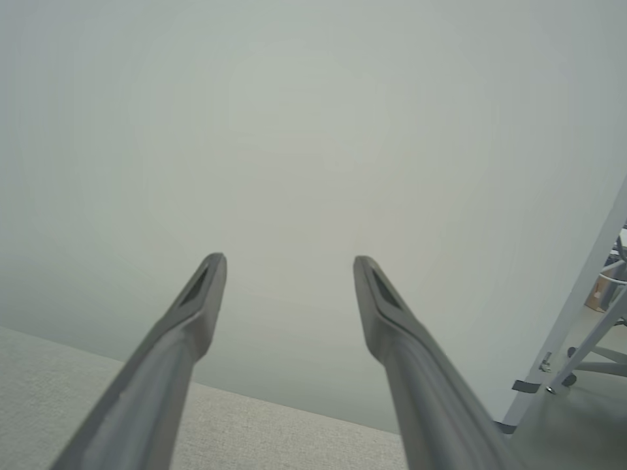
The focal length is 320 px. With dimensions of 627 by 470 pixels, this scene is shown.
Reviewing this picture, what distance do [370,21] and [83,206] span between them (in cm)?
57.8

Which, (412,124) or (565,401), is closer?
(412,124)

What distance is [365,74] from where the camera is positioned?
1.579ft

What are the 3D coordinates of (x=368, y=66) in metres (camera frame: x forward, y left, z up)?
(0.479, -0.079, 0.247)

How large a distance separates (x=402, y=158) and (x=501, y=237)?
0.195m

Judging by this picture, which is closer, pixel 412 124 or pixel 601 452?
pixel 412 124

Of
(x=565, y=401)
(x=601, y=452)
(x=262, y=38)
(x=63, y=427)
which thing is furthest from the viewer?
(x=565, y=401)

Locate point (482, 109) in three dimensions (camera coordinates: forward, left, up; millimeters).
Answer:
(485, -241, 179)

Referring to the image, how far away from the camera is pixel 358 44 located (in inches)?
18.61

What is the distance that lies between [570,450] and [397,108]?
147.3cm

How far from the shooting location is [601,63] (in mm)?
462

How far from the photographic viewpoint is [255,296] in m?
0.571

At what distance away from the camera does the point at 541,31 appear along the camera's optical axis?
0.457 meters

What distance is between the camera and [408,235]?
53.1cm

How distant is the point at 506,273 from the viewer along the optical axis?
53.6 centimetres

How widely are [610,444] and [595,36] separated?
159.9cm

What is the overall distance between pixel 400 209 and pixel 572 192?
24.4 cm

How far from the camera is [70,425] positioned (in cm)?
28.4

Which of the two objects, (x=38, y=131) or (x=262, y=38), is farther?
(x=38, y=131)

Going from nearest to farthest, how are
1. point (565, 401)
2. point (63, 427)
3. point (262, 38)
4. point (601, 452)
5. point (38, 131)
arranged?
1. point (63, 427)
2. point (262, 38)
3. point (38, 131)
4. point (601, 452)
5. point (565, 401)

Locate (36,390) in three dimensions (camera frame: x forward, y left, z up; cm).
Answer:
(30.9, 29.8, -16.9)

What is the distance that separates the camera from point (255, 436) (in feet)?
1.149

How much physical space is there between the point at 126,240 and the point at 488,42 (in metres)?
0.660
